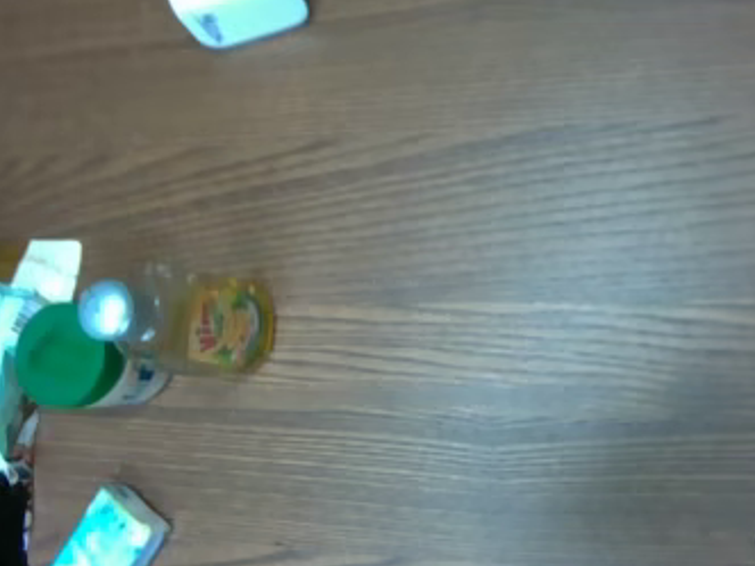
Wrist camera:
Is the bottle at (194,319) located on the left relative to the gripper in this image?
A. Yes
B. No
A. Yes
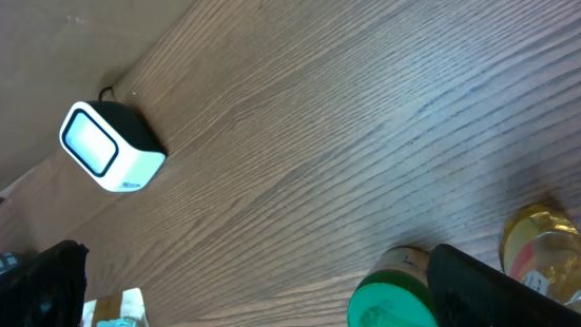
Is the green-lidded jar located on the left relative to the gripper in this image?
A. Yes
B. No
B. No
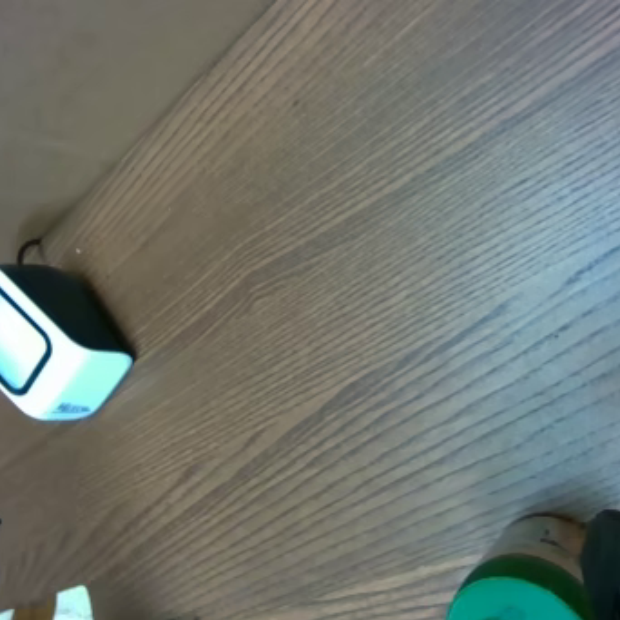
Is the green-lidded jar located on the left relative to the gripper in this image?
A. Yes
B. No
B. No
